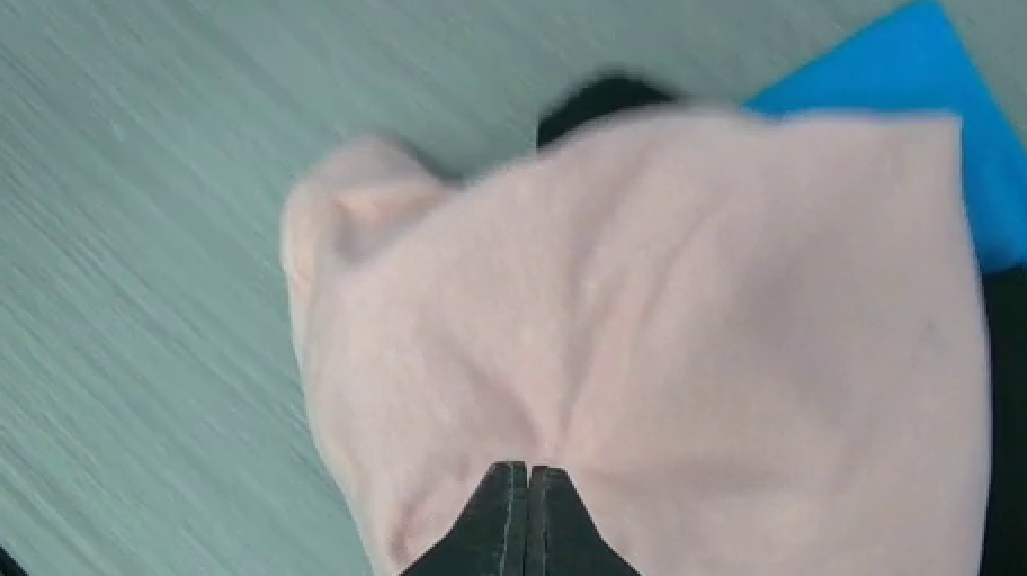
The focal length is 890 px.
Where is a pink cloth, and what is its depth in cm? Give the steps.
Pixel: (710, 313)
Endpoints: (302, 365), (985, 365)
Apparent span = 985 - 302 = 683 px
Real span ≈ 20.8 cm
Distance from the camera = focal length × real span / apparent span = 890 × 20.8 / 683 = 27.1 cm
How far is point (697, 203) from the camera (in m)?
0.257
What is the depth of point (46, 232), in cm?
37.1
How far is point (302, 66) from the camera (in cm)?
34.7
